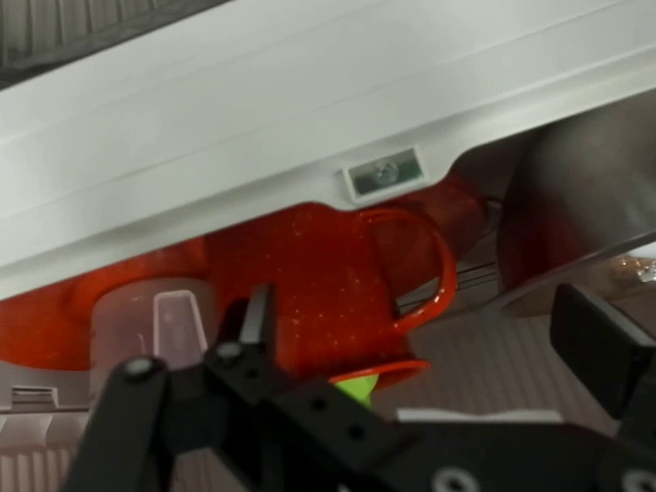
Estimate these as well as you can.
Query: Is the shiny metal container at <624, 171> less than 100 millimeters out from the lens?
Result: no
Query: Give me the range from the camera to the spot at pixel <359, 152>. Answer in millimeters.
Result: 136
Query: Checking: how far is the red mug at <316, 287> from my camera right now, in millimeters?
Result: 202
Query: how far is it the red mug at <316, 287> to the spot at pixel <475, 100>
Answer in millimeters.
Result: 100
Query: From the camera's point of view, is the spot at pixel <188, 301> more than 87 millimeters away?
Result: yes
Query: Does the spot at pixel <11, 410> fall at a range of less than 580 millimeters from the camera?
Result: yes
